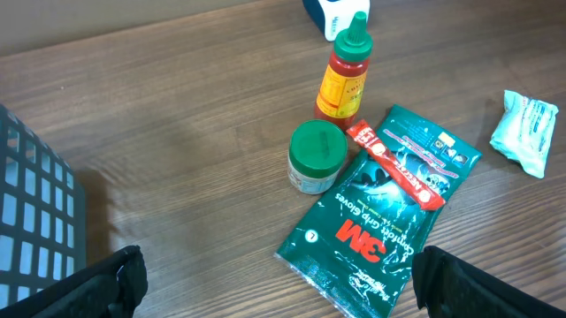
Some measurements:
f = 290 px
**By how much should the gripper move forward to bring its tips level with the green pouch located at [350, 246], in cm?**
19.1 cm.

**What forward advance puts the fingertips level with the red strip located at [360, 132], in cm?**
31.0 cm.

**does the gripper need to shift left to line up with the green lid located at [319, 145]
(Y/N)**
N.

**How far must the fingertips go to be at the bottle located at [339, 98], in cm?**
29.3 cm.

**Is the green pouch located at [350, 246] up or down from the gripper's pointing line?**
Down.

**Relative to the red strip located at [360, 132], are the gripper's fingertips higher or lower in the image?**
Lower.

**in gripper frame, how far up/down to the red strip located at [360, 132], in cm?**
7.1 cm down.

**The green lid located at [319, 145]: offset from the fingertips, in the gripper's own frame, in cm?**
4.1 cm right; 5.7 cm down; 23.0 cm forward.

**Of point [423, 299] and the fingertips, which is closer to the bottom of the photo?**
Point [423, 299].

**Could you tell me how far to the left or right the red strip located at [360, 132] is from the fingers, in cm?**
10.8 cm right.

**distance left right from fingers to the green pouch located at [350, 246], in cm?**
8.0 cm right.

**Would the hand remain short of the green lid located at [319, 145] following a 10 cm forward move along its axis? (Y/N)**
Y.

